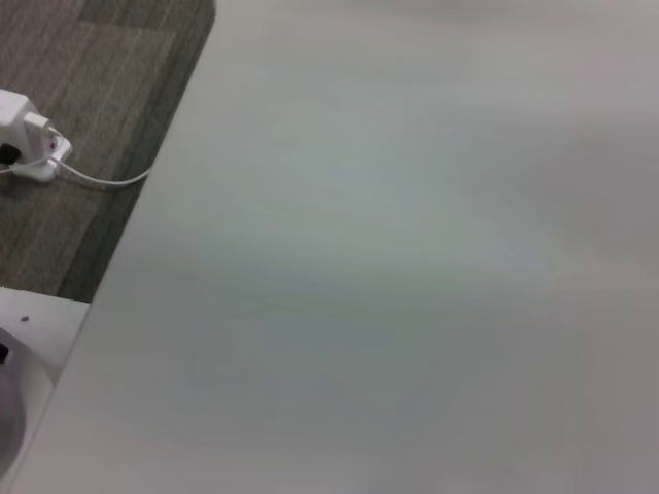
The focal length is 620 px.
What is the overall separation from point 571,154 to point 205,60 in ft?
0.565

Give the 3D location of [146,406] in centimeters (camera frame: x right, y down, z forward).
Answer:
(-6.6, 5.5, 21.9)

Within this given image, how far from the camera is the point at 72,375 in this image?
0.226 meters

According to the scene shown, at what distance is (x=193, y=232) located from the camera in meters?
0.252

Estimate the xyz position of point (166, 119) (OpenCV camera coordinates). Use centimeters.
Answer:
(-34.9, -26.4, 128.6)

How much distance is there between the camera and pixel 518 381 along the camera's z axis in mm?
216

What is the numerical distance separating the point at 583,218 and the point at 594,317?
42 mm

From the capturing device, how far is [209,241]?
25.0 cm

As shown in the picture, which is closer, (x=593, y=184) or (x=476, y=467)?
(x=476, y=467)

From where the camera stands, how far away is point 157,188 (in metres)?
0.264

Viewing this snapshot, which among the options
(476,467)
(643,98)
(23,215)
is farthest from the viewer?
(23,215)

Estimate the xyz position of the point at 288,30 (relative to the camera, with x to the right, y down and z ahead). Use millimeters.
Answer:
(-23, -106, 305)

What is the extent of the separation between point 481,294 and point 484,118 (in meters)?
0.084

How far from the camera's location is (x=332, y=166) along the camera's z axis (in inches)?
10.42

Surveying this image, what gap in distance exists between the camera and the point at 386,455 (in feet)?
0.677

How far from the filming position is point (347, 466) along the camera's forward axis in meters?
0.205

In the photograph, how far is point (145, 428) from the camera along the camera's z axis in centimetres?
21.5

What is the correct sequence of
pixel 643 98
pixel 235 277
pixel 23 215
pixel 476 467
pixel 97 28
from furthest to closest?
pixel 97 28 → pixel 23 215 → pixel 643 98 → pixel 235 277 → pixel 476 467

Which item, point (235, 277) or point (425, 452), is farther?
point (235, 277)

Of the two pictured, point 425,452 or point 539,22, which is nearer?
point 425,452

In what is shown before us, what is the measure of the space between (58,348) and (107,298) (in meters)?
0.599

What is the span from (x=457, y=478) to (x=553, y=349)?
0.057 metres

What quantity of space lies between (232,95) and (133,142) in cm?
104.4
